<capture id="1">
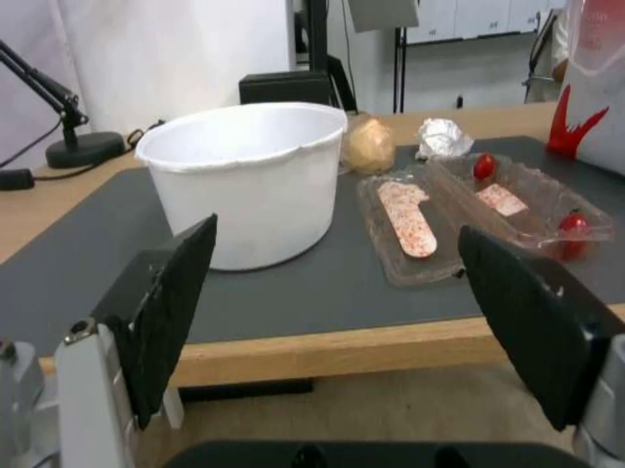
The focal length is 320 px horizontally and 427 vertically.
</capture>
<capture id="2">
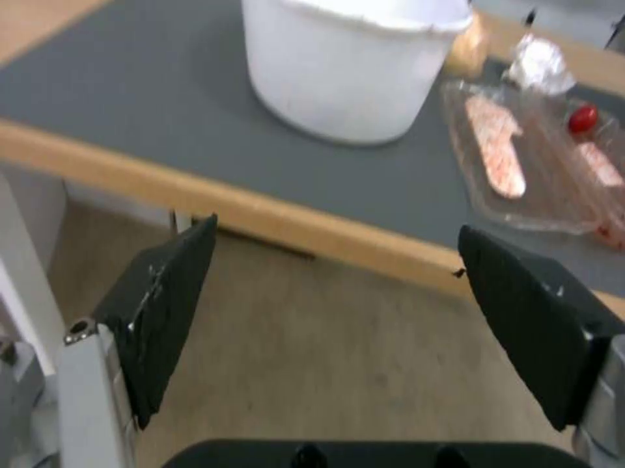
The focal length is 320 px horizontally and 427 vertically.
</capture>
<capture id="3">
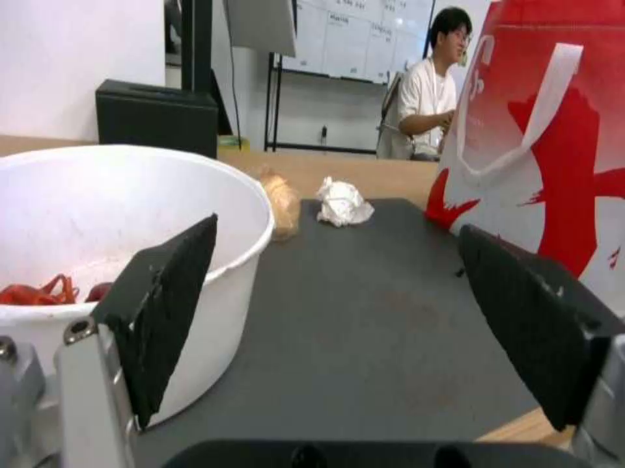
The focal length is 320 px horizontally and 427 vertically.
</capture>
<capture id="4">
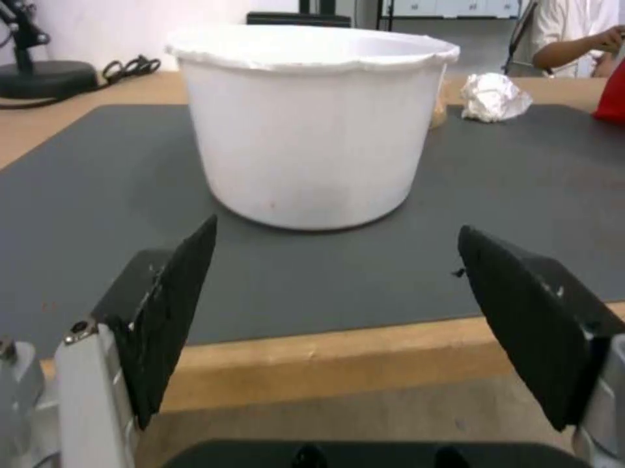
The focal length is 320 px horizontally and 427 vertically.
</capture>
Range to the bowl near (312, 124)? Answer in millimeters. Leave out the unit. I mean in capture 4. 183
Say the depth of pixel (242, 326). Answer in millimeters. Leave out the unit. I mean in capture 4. 163
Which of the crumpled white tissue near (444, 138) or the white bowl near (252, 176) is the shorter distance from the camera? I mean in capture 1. white bowl
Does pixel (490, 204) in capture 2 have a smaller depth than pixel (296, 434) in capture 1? Yes
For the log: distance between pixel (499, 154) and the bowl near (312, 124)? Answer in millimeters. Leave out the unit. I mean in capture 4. 277
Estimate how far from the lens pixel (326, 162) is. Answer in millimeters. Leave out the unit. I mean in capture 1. 312
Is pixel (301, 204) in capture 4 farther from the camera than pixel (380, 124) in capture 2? No
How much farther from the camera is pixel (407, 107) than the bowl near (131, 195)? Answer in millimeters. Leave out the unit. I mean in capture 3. 1789
